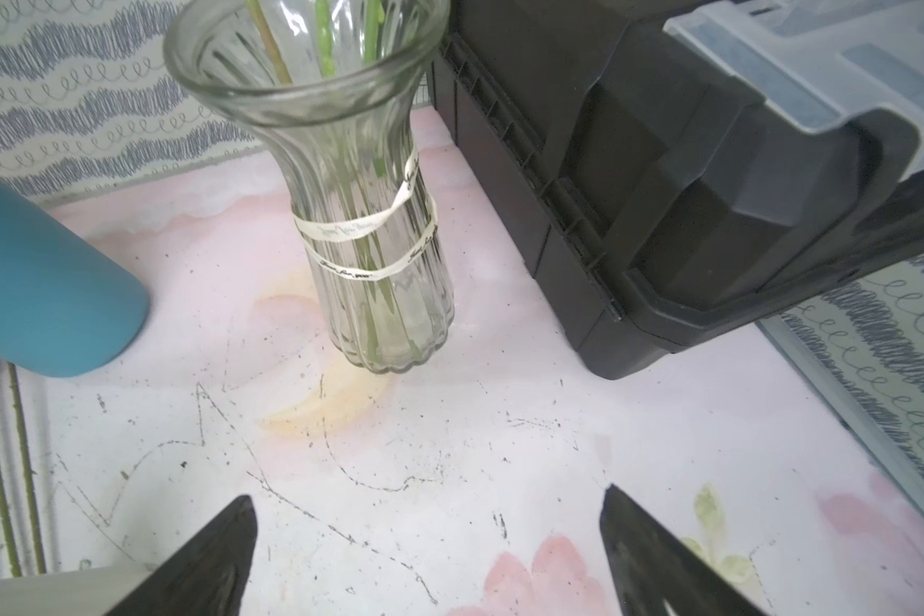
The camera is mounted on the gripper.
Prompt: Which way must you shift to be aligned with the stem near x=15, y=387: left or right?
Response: left

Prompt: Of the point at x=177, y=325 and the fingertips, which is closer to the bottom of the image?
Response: the fingertips

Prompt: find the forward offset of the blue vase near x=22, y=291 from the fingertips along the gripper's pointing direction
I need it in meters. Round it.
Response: 0.15 meters

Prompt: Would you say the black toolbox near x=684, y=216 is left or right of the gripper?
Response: right

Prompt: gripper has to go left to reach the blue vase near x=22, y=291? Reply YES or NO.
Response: YES

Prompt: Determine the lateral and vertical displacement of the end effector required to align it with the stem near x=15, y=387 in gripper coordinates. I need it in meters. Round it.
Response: 0.34 meters to the left and 0.10 meters down

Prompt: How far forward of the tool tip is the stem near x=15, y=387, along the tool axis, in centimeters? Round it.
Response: 17 centimeters

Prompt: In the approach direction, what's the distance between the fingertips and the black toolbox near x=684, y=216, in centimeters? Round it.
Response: 9 centimeters

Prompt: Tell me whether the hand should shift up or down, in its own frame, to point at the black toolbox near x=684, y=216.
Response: up

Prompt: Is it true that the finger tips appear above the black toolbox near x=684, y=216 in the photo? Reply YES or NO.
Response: NO

